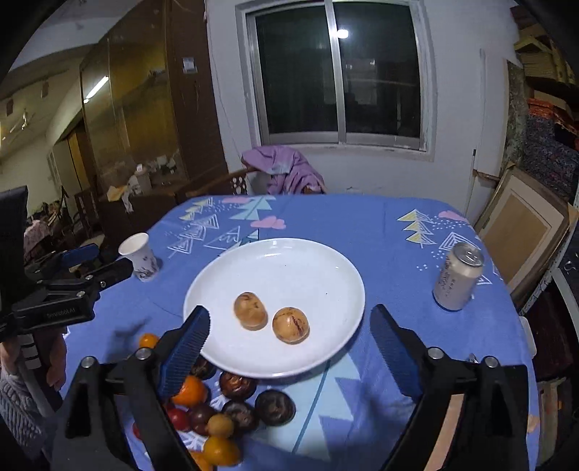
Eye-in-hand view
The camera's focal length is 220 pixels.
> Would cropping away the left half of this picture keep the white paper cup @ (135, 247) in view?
no
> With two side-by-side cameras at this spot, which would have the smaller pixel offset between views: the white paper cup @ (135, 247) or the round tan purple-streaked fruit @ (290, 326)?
the white paper cup
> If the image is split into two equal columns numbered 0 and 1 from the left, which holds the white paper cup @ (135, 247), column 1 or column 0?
column 0
